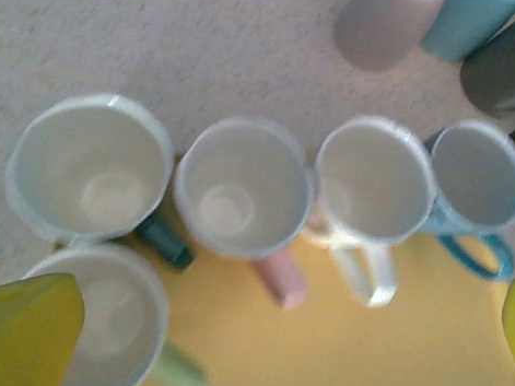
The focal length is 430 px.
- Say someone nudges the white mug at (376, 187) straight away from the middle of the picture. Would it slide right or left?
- right
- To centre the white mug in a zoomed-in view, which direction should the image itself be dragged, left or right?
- left
